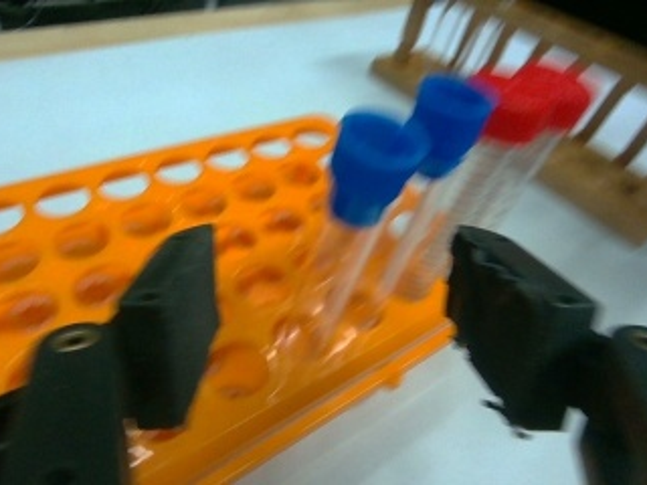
closer one (point (241, 364), point (641, 294))	Point (241, 364)
lens-to-orange rack at pixel (17, 294) distance	12.5 centimeters
spatial distance the orange rack at pixel (17, 294) to point (326, 39)	37.8 centimeters
measured depth of point (326, 39)	42.4 centimeters
straight-line distance point (518, 178) to point (320, 326)	7.3 centimeters
viewer distance to point (320, 326)	11.9 centimeters
point (518, 178) z distance from camera	13.4 centimeters
point (520, 176)/point (550, 425) closer to camera	Point (550, 425)
